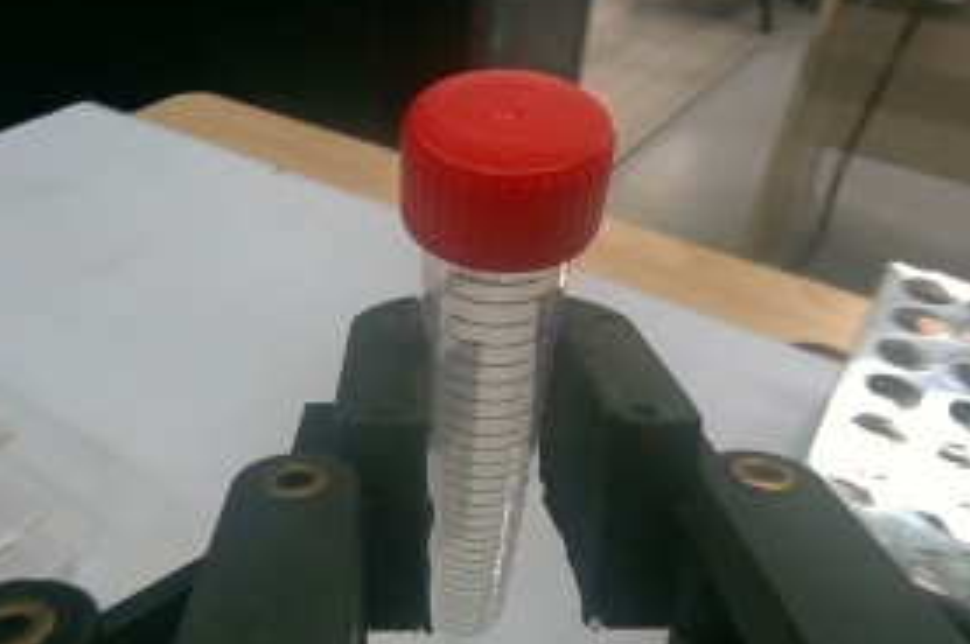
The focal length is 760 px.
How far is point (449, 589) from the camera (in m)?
0.116
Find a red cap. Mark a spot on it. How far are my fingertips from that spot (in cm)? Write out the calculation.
Where the fingertips would meet: at (490, 415), depth: about 11.2 cm
Red cap: at (506, 134), depth: about 6.8 cm
Forward = object depth - fingertip depth = 6.8 - 11.2 = -4.4 cm
Right of the fingertips: about -0.2 cm
Down from the fingertips: about -2.8 cm
Straight-line distance = sqrt(forward^2 + right^2 + down^2) = sqrt((-4.4)^2 + (-0.2)^2 + (-2.8)^2) = 5.2 cm
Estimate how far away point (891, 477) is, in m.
0.217
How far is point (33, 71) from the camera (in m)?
1.059
